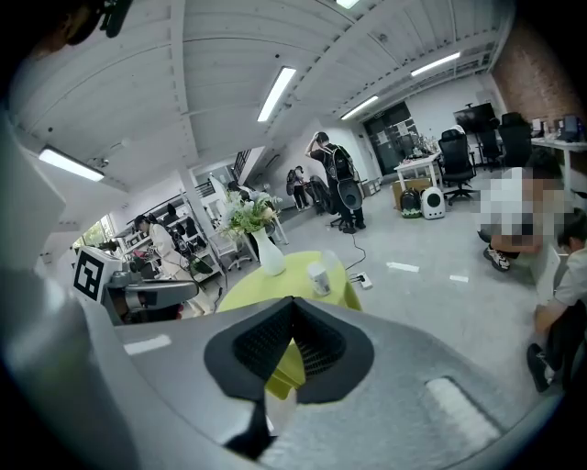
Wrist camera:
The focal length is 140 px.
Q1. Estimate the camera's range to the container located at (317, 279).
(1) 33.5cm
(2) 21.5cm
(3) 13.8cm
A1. 1

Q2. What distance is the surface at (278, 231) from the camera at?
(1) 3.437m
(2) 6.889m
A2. 1

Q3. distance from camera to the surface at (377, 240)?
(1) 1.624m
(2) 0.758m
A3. 1

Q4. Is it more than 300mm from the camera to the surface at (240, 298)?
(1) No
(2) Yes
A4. 2

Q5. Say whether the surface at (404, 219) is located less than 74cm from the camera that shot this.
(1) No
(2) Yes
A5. 1

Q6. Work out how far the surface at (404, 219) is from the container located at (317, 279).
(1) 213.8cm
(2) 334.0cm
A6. 1

